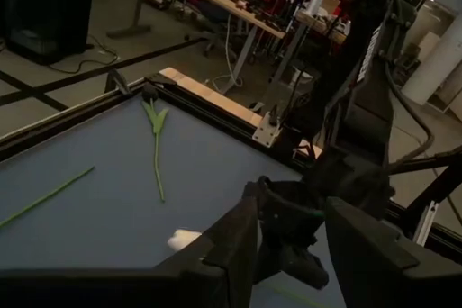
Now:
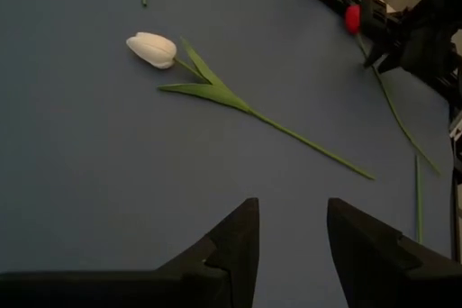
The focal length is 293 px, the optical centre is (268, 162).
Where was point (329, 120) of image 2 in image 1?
hidden
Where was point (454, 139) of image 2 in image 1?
hidden
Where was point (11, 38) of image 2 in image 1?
[75, 249]
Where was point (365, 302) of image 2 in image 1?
on the gripper
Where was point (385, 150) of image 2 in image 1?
hidden
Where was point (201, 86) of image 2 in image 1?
hidden
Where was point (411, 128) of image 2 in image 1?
hidden
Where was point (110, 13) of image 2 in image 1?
[141, 213]
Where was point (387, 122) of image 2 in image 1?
hidden
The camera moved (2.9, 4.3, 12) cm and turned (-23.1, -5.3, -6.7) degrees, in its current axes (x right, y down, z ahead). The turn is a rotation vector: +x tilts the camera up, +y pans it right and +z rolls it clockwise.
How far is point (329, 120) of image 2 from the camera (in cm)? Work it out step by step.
Match in image 1: hidden, so can't triangulate
Depth ≈ 40.6 cm
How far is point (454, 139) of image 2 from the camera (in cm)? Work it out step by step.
Match in image 1: hidden, so can't triangulate
Depth ≈ 54.3 cm
